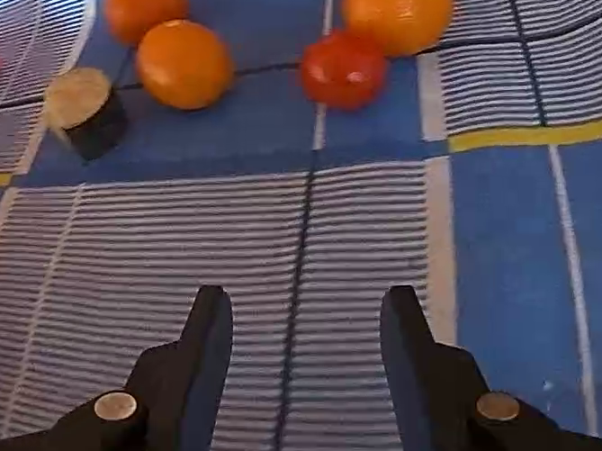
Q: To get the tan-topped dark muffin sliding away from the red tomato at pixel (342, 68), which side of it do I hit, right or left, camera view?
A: right
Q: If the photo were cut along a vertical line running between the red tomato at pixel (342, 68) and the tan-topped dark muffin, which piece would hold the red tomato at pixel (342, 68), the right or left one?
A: right
